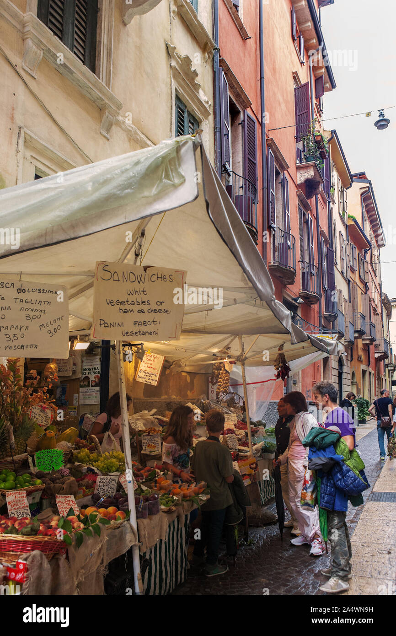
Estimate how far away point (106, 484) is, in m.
3.990
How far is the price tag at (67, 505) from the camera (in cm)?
339.6
